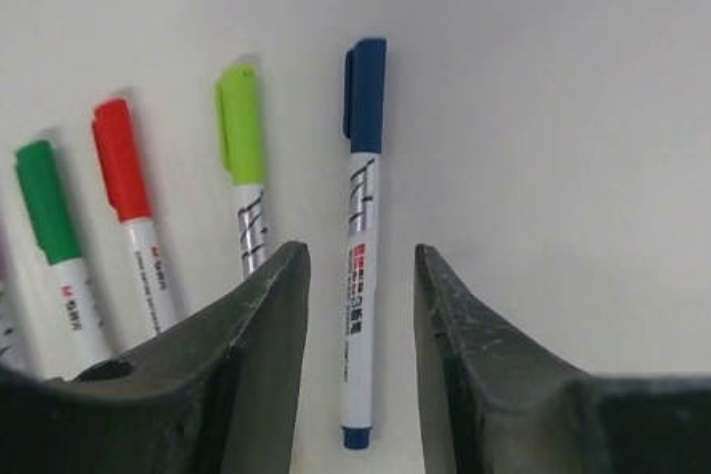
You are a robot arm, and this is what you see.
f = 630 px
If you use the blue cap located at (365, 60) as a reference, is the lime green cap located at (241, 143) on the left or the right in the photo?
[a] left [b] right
a
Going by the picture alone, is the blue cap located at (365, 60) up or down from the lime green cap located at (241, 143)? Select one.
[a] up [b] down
a
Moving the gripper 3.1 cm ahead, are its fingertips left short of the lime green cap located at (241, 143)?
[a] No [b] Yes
b
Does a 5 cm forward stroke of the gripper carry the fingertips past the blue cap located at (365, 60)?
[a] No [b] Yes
a
